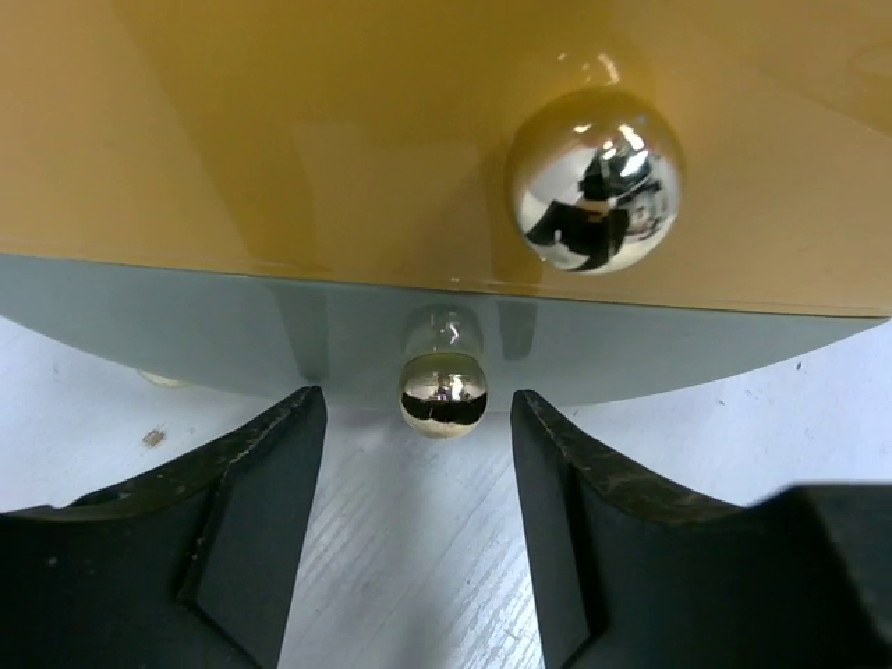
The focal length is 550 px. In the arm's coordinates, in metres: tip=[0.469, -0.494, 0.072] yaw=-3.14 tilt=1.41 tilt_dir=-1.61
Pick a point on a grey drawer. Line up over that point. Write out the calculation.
Grey drawer: pixel (237, 328)
Spot straight below the gripper: (415, 401)
Gap right in the image ≈ -0.044 m
Gap up in the image ≈ -0.003 m
Image right, in the arm's axes = (cos(yaw), sin(yaw)) = (cos(-3.14), sin(-3.14)) = (-1.000, -0.002)
Image up, in the arm's axes = (-sin(yaw), cos(yaw)) = (0.002, -1.000)
Move = gap right × image right + gap up × image up = -0.044 × (-1.000, -0.002) + (-0.003) × (0.002, -1.000) = (0.044, 0.003) m
Target = tip + move = (0.469, -0.494) + (0.044, 0.003) = (0.513, -0.491) m
Length of the move = √(0.044² + 0.003²) = 0.044 m
Lined up before moving (within 0.02 m)? 0.044 ≥ 0.02, so no
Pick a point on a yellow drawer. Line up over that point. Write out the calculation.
Yellow drawer: pixel (321, 140)
Spot straight below the gripper: (415, 401)
Gap right in the image ≈ -0.030 m
Gap up in the image ≈ -0.002 m
Image right, in the arm's axes = (cos(yaw), sin(yaw)) = (cos(-3.14), sin(-3.14)) = (-1.000, -0.002)
Image up, in the arm's axes = (-sin(yaw), cos(yaw)) = (0.002, -1.000)
Move = gap right × image right + gap up × image up = -0.030 × (-1.000, -0.002) + (-0.002) × (0.002, -1.000) = (0.030, 0.002) m
Target = tip + move = (0.469, -0.494) + (0.030, 0.002) = (0.499, -0.492) m
Length of the move = √(0.030² + 0.002²) = 0.030 m
Lined up before moving (within 0.02 m)? 0.030 ≥ 0.02, so no
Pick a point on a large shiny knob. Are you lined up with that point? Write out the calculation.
Large shiny knob: pixel (595, 181)
Spot straight below the gripper: (415, 401)
Gap right in the image ≈ 0.002 m
Gap up in the image ≈ -0.012 m, ignoring height (the point only appears above the landing spot because of the viewpoint)
Image right, in the arm's axes = (cos(yaw), sin(yaw)) = (cos(-3.14), sin(-3.14)) = (-1.000, -0.002)
Image up, in the arm's axes = (-sin(yaw), cos(yaw)) = (0.002, -1.000)
Move = gap right × image right + gap up × image up = 0.002 × (-1.000, -0.002) + (-0.012) × (0.002, -1.000) = (-0.002, 0.012) m
Target = tip + move = (0.469, -0.494) + (-0.002, 0.012) = (0.467, -0.482) m
Length of the move = √((-0.002)² + 0.012²) = 0.012 m
Lined up (within 0.02 m)? 0.012 < 0.02, so yes
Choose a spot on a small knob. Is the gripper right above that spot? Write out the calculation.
Small knob: pixel (443, 393)
Spot straight below the gripper: (415, 401)
Gap right in the image ≈ -0.001 m
Gap up in the image ≈ -0.012 m
Image right, in the arm's axes = (cos(yaw), sin(yaw)) = (cos(-3.14), sin(-3.14)) = (-1.000, -0.002)
Image up, in the arm's axes = (-sin(yaw), cos(yaw)) = (0.002, -1.000)
Move = gap right × image right + gap up × image up = -0.001 × (-1.000, -0.002) + (-0.012) × (0.002, -1.000) = (0.001, 0.012) m
Target = tip + move = (0.469, -0.494) + (0.001, 0.012) = (0.470, -0.482) m
Length of the move = √(0.001² + 0.012²) = 0.012 m
Lined up (within 0.02 m)? 0.012 < 0.02, so yes
